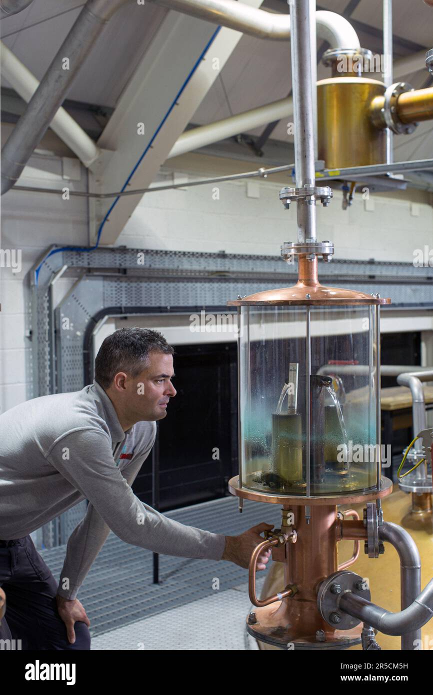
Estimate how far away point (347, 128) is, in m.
2.424
